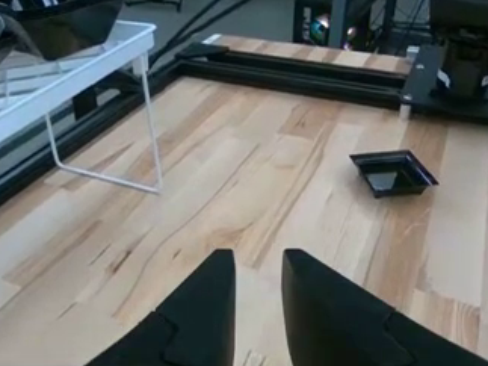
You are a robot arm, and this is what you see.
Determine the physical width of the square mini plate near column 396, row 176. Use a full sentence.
The physical width of the square mini plate near column 396, row 176 comes out to 6.0 centimetres.
